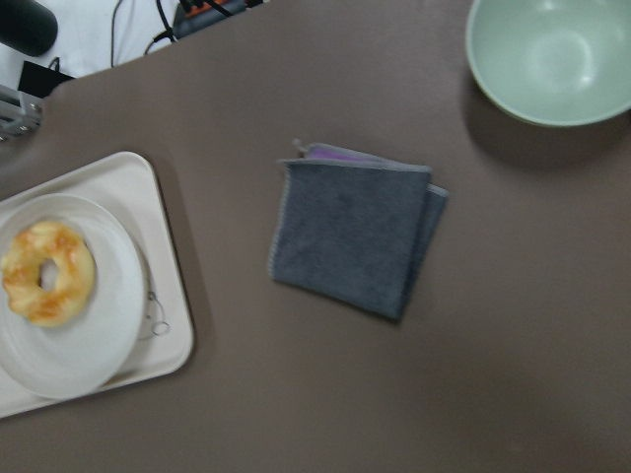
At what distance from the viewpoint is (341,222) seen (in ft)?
1.269

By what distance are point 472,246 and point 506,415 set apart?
0.133 meters

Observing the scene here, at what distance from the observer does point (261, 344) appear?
1.349 feet

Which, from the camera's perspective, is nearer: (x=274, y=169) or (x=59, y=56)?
(x=274, y=169)

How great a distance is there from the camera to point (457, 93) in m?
0.375

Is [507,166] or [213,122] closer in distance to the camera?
[507,166]

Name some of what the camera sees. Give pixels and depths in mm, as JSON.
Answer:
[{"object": "donut", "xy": [46, 275], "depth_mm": 464}]

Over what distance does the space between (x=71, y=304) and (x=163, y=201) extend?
0.132 metres

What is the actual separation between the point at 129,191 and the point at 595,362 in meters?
0.435

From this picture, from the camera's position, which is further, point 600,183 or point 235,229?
point 235,229

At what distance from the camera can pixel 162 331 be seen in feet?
1.434

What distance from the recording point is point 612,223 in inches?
13.36

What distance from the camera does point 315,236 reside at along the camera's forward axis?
39.6cm

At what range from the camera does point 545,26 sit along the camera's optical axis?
13.72 inches

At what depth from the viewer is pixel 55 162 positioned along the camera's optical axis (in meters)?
0.484

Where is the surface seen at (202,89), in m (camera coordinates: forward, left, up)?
(0.441, 0.110, 0.141)

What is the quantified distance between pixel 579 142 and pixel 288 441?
342mm

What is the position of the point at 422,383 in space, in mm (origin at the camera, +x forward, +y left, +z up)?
(371, -86, -121)
